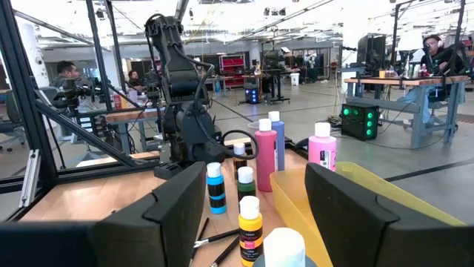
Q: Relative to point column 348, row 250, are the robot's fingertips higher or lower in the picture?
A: higher
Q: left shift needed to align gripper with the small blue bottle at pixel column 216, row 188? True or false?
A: true
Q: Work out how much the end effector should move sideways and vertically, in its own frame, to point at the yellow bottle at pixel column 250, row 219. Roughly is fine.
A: 9 millimetres right, 171 millimetres down
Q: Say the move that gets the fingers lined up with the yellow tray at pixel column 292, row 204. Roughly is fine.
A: 77 millimetres right, 183 millimetres down
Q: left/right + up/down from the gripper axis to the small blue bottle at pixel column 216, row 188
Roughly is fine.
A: 48 millimetres left, 210 millimetres down
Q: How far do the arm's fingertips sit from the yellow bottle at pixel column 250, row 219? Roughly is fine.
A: 239 millimetres
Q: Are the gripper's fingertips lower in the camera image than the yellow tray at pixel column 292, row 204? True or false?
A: false
